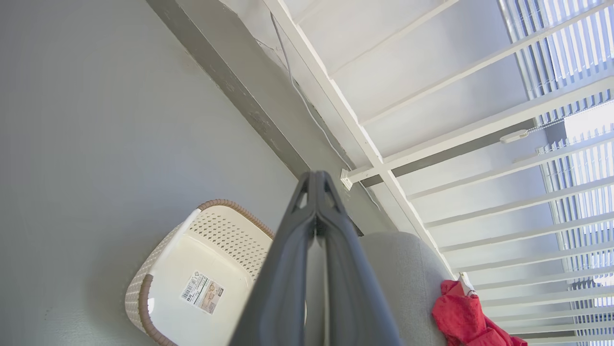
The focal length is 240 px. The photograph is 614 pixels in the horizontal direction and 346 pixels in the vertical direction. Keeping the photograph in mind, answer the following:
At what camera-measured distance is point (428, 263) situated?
648 mm

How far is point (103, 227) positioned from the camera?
0.38 metres

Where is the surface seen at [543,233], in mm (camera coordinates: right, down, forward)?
(1002, 292, 936)

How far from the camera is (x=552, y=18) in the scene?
0.57m

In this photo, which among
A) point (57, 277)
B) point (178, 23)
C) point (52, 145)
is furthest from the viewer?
point (178, 23)

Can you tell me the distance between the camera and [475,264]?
3.885 feet

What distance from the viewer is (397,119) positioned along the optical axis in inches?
41.45

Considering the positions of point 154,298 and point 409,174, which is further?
point 409,174

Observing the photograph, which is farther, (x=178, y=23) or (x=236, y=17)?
(x=236, y=17)

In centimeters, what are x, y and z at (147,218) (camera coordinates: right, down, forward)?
(-30.3, 10.4, 43.9)

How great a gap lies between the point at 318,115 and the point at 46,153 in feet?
2.95

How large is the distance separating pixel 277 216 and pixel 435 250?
0.86 m

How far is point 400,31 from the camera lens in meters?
0.62

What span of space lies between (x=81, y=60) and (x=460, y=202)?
1.50 metres

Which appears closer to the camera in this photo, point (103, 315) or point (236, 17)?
point (103, 315)

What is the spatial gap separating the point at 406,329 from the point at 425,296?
0.325ft

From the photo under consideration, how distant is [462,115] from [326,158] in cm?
60.7

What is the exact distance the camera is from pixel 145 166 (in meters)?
0.47

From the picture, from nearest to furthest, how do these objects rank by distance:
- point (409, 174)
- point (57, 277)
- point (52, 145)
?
point (57, 277) → point (52, 145) → point (409, 174)

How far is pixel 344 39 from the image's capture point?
91.1 cm

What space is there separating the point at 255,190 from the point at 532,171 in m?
1.16

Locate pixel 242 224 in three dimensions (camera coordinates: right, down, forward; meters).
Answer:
(-0.129, 0.119, 0.465)

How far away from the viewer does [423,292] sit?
1.874 ft
